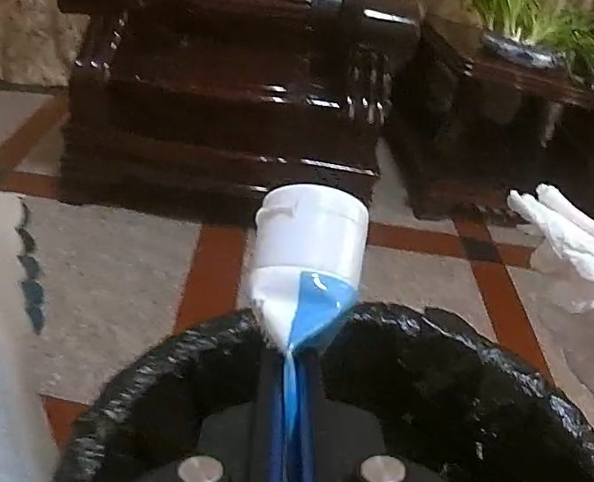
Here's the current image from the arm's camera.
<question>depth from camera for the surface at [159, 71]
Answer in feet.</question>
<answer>4.1 feet.</answer>
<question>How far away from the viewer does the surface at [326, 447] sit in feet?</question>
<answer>0.3 feet.</answer>
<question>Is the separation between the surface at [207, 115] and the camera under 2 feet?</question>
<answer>No.</answer>
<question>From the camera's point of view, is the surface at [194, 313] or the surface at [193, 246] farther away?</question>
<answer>The surface at [193, 246].</answer>
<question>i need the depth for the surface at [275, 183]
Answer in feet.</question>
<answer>4.3 feet.</answer>
